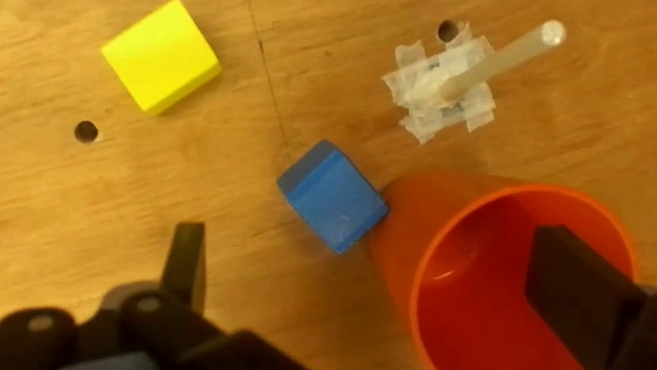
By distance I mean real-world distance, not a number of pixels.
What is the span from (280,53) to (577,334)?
0.158 meters

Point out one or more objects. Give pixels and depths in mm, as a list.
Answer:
- orange-red cup (475, 285): 277 mm

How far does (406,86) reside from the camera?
0.874 ft

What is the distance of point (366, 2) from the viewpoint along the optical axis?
0.256m

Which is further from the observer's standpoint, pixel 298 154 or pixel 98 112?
pixel 298 154

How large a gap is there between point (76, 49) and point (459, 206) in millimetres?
159

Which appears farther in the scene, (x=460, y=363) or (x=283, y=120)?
(x=283, y=120)

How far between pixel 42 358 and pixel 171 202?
0.542 feet

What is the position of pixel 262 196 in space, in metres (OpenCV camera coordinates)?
(-0.029, 0.005, 0.264)

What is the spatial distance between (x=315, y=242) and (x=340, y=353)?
0.057 m

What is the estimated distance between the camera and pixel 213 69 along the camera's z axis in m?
0.226

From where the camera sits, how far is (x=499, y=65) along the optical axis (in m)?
0.208

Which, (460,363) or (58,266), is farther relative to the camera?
(58,266)

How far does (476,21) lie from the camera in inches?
10.56

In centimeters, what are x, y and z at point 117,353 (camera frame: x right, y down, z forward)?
(-3.9, 3.1, 10.8)

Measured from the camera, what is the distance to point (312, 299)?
28.0 centimetres

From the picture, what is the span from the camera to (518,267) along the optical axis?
0.265 meters

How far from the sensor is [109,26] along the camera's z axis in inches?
9.23
